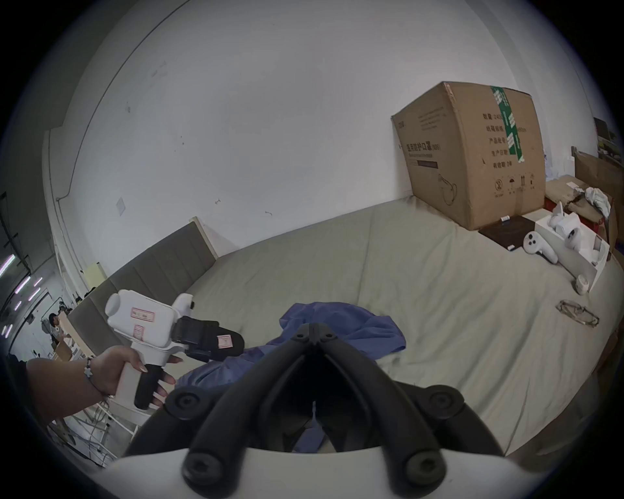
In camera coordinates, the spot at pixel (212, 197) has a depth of 1178 mm.
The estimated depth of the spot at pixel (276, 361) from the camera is 71 mm.
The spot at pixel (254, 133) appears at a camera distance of 960 mm.
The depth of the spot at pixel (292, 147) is 987 mm.
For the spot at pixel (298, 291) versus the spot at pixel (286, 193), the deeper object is the spot at pixel (286, 193).
